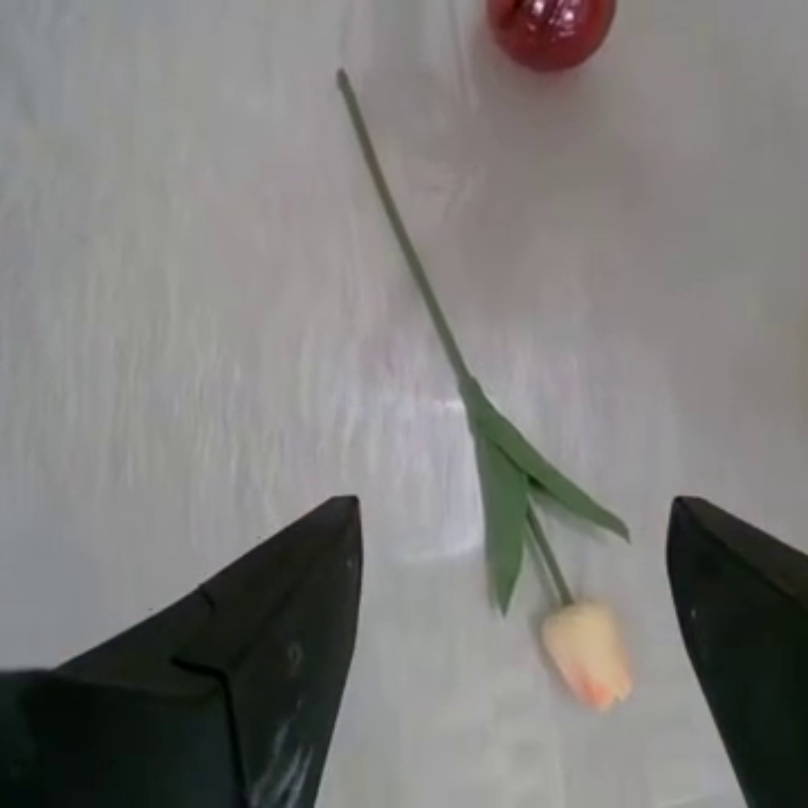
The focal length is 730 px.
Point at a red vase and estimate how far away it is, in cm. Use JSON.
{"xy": [537, 37], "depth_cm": 37.9}
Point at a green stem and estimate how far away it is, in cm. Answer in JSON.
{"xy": [537, 530], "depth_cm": 35.6}
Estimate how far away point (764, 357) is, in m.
0.399
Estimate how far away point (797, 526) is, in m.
0.382
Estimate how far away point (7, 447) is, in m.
0.319
